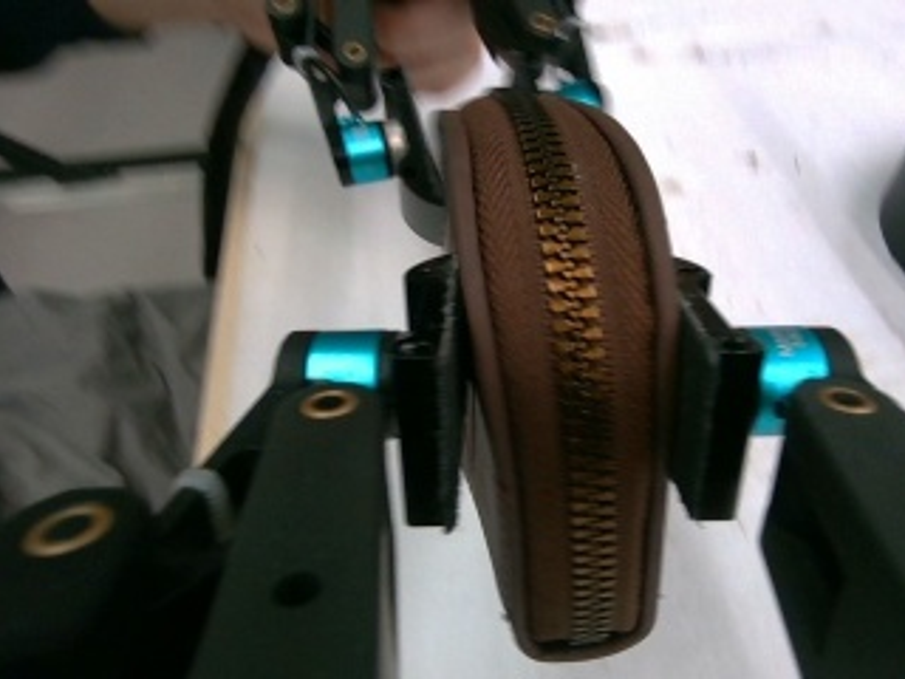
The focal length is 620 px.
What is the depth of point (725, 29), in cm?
42.3
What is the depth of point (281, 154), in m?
0.336
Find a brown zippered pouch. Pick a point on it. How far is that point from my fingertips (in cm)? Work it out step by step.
Where the fingertips would meet: pixel (551, 374), depth ≈ 11.2 cm
Brown zippered pouch: pixel (558, 236), depth ≈ 8.7 cm
Ahead = object depth - fingertip depth = 8.7 - 11.2 = -2.5 cm
Right of the fingertips ≈ -0.1 cm
Down from the fingertips ≈ -2.1 cm
Straight-line distance = sqrt(ahead^2 + right^2 + down^2) = sqrt((-2.5)^2 + (-0.1)^2 + (-2.1)^2) = 3.3 cm
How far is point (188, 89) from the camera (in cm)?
167.6
